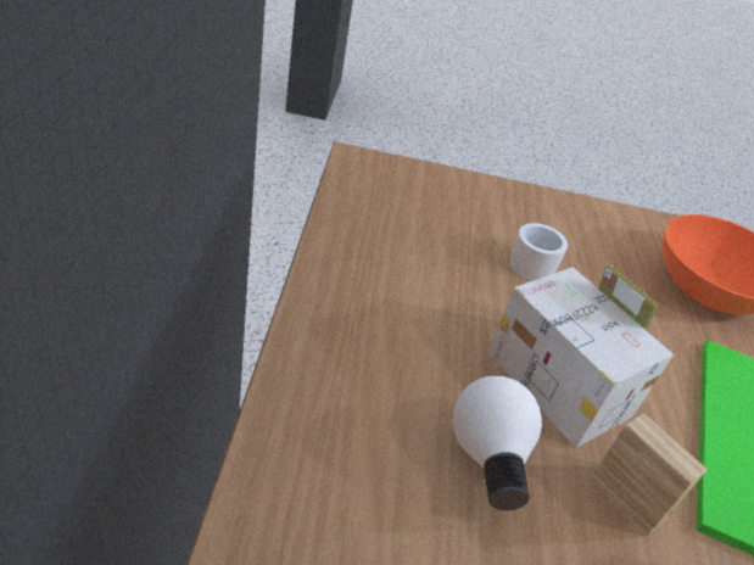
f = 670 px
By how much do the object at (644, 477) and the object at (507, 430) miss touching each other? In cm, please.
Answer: 4.6 centimeters
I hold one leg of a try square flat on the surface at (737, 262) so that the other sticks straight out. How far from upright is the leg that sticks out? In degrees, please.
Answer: 47 degrees
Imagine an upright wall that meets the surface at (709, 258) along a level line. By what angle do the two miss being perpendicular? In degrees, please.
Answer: 38 degrees
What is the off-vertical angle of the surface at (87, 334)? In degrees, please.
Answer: 0 degrees
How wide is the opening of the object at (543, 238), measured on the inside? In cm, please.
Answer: 3.7 centimeters
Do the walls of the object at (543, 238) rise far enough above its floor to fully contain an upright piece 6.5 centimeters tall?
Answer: no
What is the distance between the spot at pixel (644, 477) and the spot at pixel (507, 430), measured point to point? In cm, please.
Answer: 9.4 centimeters
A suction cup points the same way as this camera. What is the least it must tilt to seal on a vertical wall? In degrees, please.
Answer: 40 degrees
